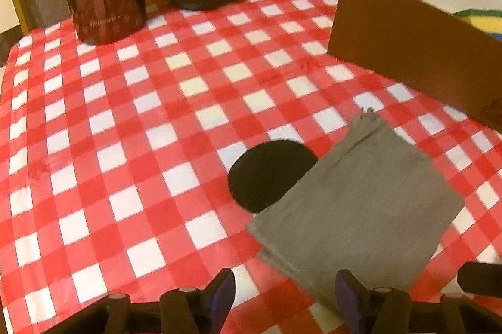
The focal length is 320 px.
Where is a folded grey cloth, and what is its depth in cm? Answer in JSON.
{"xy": [355, 207], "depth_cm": 26.9}
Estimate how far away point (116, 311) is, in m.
0.08
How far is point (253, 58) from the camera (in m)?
0.36
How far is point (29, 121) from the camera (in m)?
0.28
